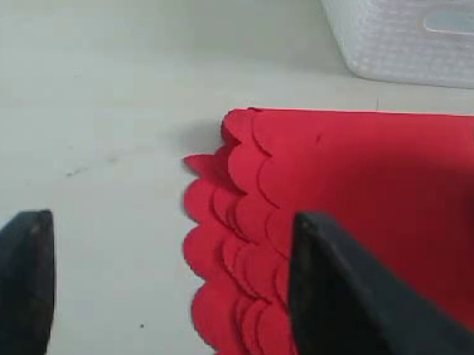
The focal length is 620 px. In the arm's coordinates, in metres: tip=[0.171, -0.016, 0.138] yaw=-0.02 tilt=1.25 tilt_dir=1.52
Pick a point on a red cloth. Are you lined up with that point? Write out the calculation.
Red cloth: pixel (393, 175)
Spot straight below the gripper: below the picture
Offset right in the picture ~ 0.151 m
Offset up in the picture ~ 0.195 m
Picture right, in the arm's axes = (cos(yaw), sin(yaw)) = (cos(-0.02), sin(-0.02)) = (1.000, -0.020)
Picture up, in the arm's axes = (-sin(yaw), cos(yaw)) = (0.020, 1.000)
Move = offset right * picture right + offset up * picture up = 0.151 * (1.000, -0.020) + 0.195 * (0.020, 1.000) = (0.155, 0.192) m
New position = tip + move = (0.171, -0.016) + (0.155, 0.192) = (0.326, 0.176) m
Length of the move = sqrt(0.155**2 + 0.192**2) = 0.247 m
Lined up (within 0.02 m)? 0.247 >= 0.02, so no
